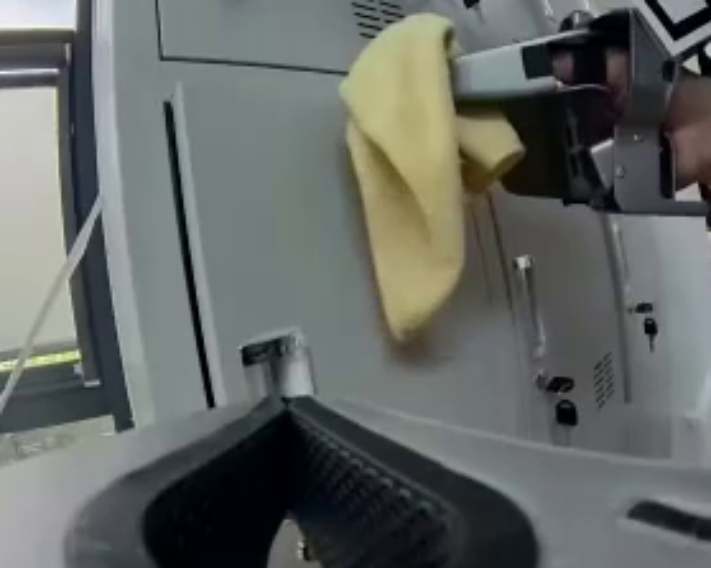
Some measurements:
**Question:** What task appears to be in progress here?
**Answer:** Wiping down a cabinet door

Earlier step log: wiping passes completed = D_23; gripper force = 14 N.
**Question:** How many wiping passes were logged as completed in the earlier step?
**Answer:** The log recorded D_23 wiping passes completed.

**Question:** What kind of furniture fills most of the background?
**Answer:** Grey metal lockers or cabinets

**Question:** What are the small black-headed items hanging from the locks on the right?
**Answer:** Keys

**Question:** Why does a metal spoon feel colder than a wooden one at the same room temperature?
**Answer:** Metal conducts heat away from your hand faster than wood does.

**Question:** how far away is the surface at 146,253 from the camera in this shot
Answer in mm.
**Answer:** 189 millimetres

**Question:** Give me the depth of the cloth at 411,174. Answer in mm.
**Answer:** 203 millimetres

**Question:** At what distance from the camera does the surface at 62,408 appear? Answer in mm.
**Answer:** 659 millimetres

